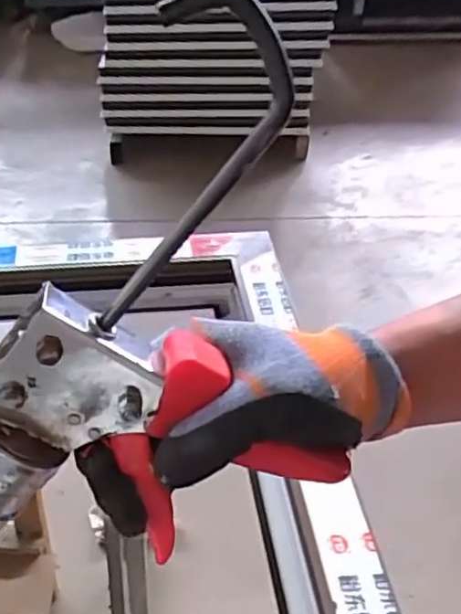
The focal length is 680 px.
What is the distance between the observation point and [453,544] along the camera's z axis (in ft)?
5.365

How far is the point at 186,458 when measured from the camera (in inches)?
11.27

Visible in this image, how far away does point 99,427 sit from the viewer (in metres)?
0.297

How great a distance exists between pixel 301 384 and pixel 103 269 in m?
0.592

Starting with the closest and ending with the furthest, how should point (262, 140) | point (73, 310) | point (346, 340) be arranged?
point (262, 140), point (73, 310), point (346, 340)

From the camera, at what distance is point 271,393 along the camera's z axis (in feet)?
0.943

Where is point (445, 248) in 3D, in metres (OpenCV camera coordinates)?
(0.766, -0.200, 2.646)

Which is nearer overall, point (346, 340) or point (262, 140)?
point (262, 140)

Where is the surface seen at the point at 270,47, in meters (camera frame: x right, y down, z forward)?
(0.012, -0.083, 0.230)

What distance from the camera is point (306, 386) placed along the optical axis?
11.57 inches

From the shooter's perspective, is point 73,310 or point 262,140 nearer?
point 262,140

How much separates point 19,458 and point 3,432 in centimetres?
1.4

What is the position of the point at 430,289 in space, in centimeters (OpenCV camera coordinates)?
(65.7, -5.0, 242.4)

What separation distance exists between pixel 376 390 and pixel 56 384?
14.3 cm

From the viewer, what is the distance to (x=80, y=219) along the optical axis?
256.3 centimetres

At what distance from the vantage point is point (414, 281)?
7.857ft

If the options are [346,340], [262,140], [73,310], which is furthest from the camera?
[346,340]

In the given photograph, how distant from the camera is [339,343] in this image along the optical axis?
1.065 ft

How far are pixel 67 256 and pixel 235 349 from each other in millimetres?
589

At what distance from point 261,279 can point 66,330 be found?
1.907 ft

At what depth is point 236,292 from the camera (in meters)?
0.890

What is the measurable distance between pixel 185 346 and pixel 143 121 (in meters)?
2.682
